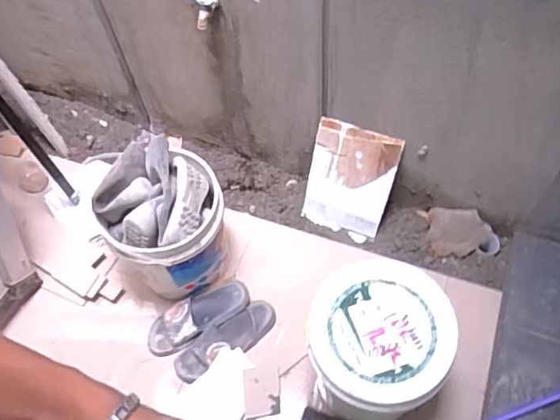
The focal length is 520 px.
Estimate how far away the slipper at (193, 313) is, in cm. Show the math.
Edge pixels: (148, 347), (245, 285)
Real size parallel to the image plane ≈ 31.4 cm
Size in pixels = sqrt((245 - 148)^2 + (347 - 285)^2) = 115 px
Depth = focal length * real size / size in pixels = 520 * 31.4 / 115 = 142.0 cm
